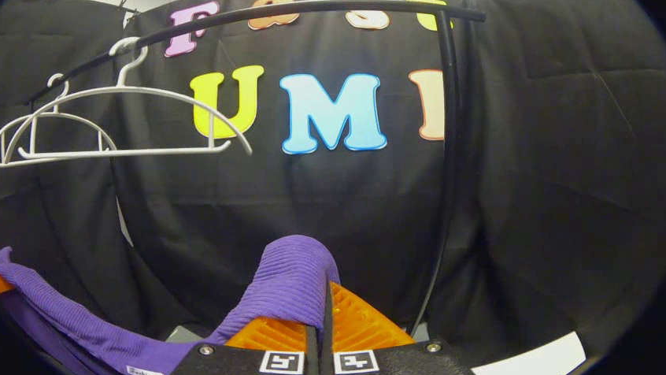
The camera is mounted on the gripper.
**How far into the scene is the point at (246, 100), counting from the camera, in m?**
Approx. 0.857 metres

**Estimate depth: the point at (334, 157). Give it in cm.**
Approx. 85.9 centimetres

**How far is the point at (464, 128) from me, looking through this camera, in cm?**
Approx. 85.5 centimetres

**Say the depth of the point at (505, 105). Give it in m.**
Approx. 0.710 metres

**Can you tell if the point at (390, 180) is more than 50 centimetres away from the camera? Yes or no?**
Yes

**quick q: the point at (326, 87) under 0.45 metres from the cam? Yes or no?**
No

